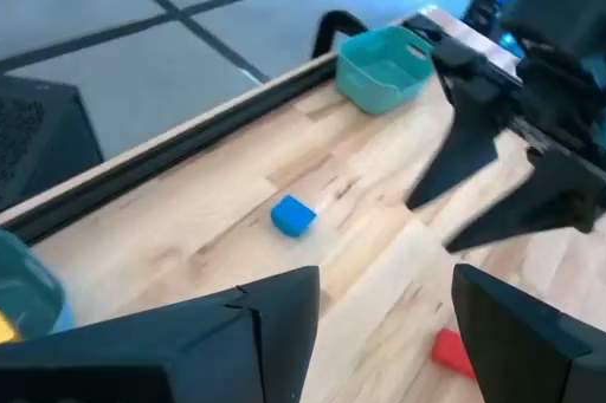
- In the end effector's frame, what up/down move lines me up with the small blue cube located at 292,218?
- It's 8 cm down.
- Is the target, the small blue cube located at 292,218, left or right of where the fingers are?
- I'm going with left.
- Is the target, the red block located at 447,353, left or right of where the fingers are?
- I'm going with right.
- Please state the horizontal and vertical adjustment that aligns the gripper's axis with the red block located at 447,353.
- Move 8 cm right and 19 cm down.
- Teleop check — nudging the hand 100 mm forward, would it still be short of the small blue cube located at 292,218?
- yes
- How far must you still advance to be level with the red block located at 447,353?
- The red block located at 447,353 is 20 cm ahead.
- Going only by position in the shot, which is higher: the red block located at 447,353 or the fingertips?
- The fingertips are higher in the shot.
